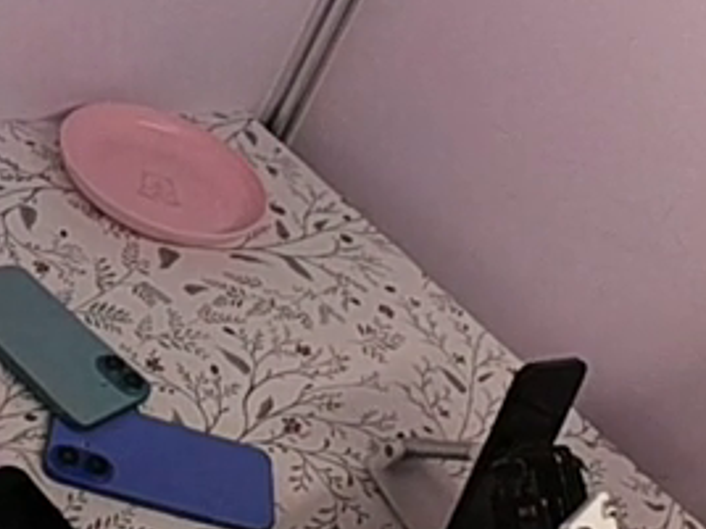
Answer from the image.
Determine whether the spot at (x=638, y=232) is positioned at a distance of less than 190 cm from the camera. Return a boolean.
true

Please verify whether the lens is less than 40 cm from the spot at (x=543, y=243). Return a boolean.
false

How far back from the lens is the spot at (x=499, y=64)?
87.5 cm

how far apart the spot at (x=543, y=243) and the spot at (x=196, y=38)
40.3 cm

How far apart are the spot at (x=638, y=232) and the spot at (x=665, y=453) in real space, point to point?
21.7 cm

